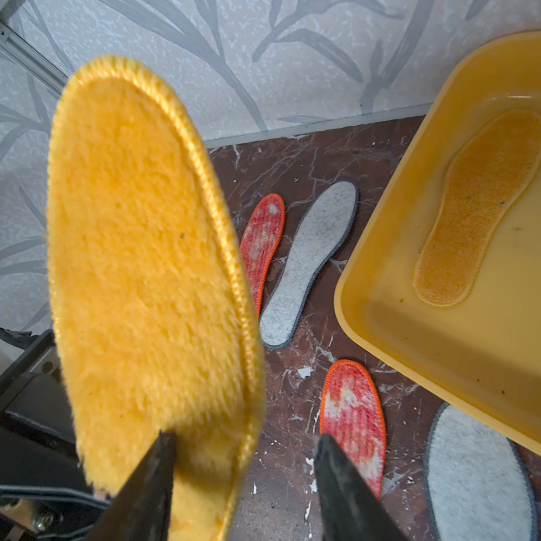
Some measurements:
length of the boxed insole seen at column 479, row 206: 240 mm.
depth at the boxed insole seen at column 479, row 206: 346 mm.
